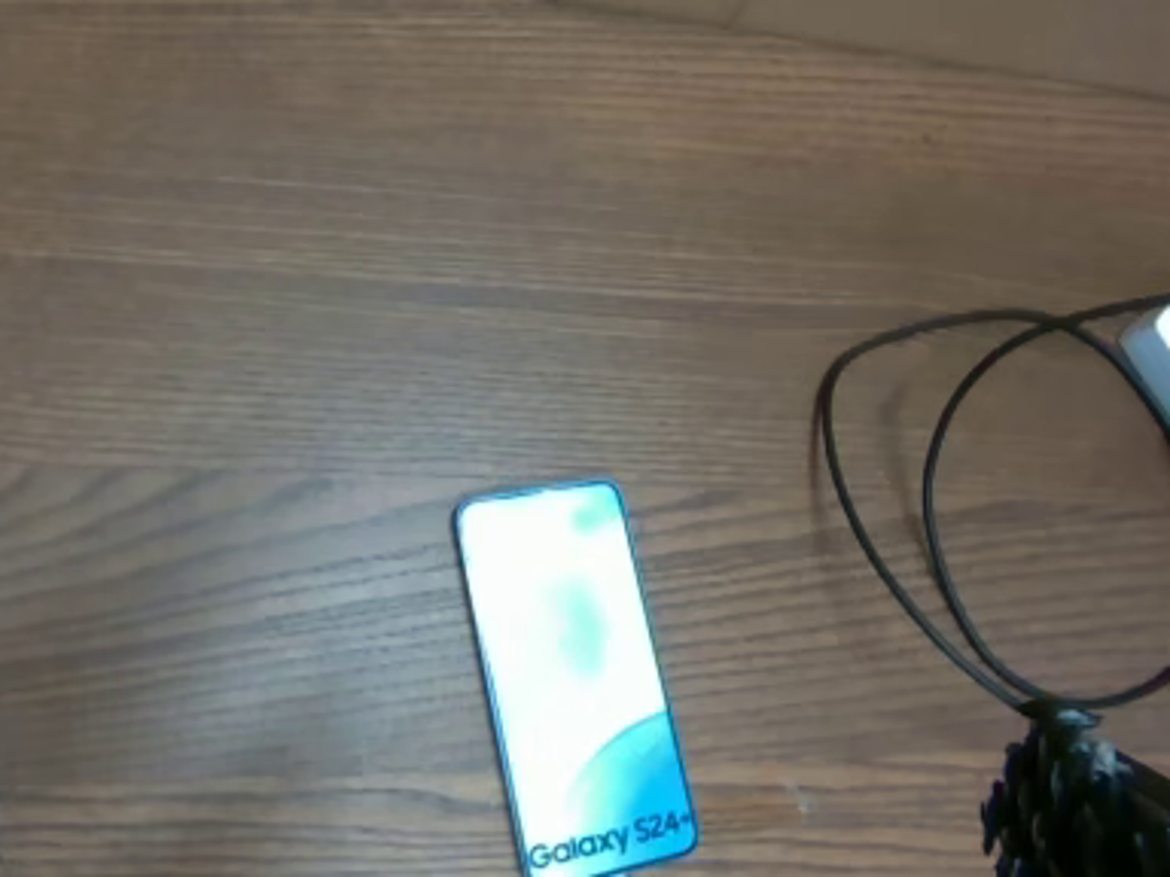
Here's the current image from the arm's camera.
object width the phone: 7.4 cm.
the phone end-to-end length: 15.7 cm.
